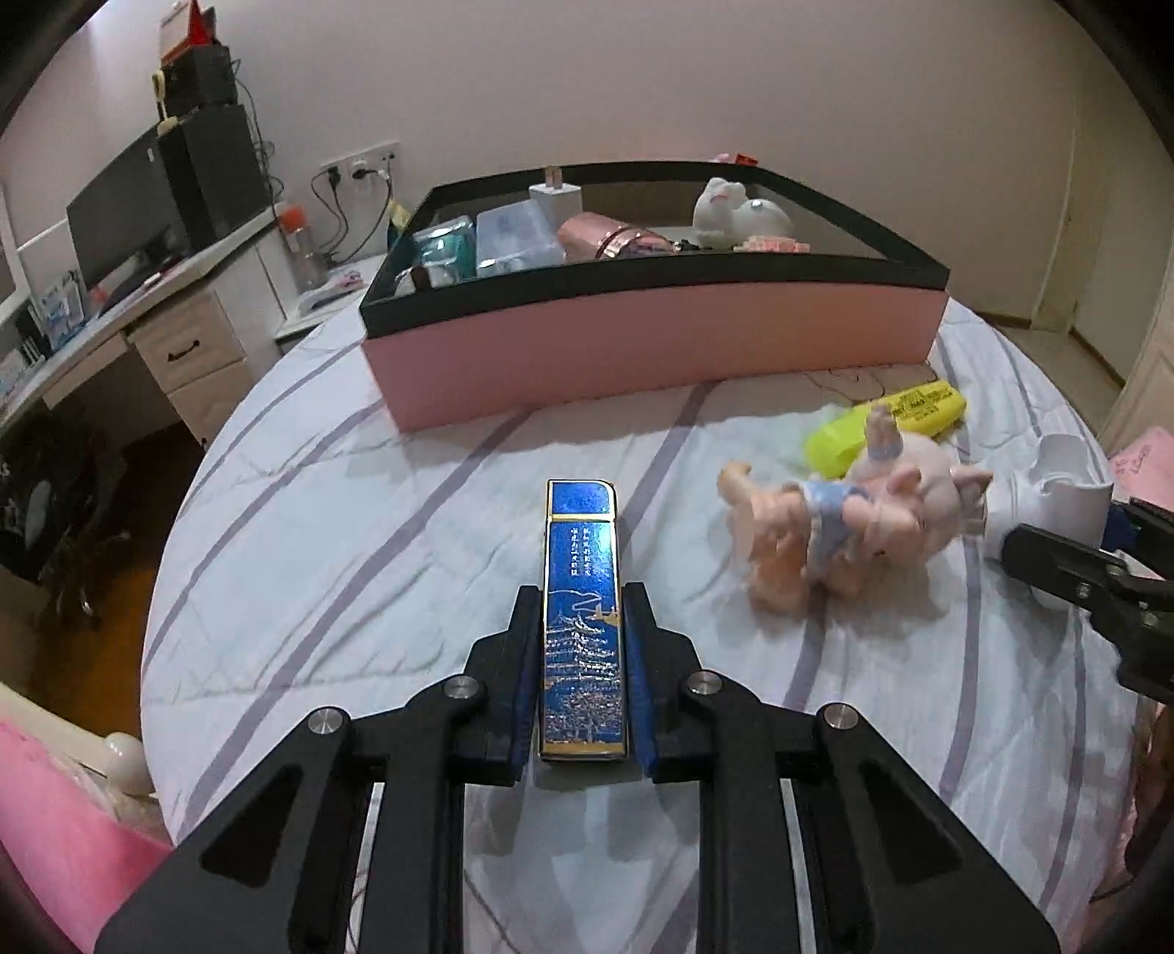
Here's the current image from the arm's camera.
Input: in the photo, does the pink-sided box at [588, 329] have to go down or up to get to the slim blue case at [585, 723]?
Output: down
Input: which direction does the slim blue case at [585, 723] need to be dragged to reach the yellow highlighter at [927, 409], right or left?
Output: right
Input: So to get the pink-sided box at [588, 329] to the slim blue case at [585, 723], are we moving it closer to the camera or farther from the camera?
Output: closer
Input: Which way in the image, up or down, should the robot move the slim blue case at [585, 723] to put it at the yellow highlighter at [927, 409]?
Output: up
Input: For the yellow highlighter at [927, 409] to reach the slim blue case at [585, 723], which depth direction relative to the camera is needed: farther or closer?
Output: closer
